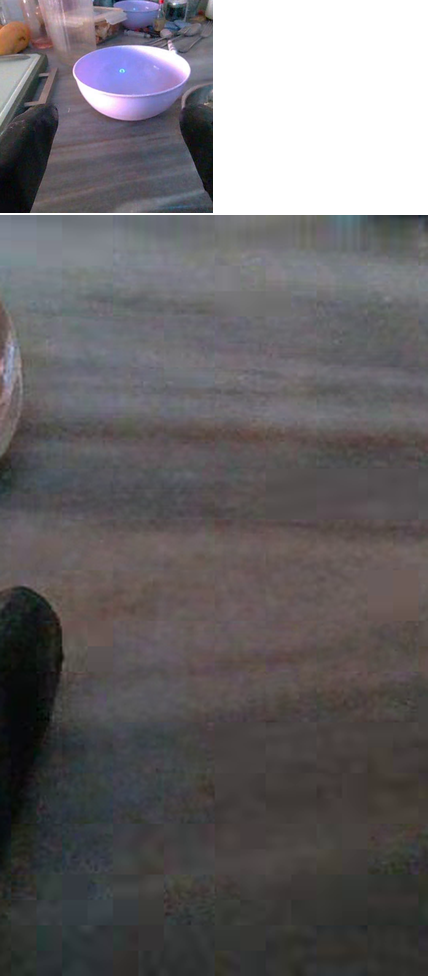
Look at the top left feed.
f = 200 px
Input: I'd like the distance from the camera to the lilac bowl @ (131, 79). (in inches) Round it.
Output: Looks like 11 in.
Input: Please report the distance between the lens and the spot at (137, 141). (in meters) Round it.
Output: 0.21 m or so.
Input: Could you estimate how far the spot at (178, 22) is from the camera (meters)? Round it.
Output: Close to 0.55 m.
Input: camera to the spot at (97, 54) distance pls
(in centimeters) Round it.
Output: That's 27 cm.
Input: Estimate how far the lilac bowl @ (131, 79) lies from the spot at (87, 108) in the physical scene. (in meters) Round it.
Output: Close to 0.08 m.
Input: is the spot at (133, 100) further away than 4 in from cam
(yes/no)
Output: yes
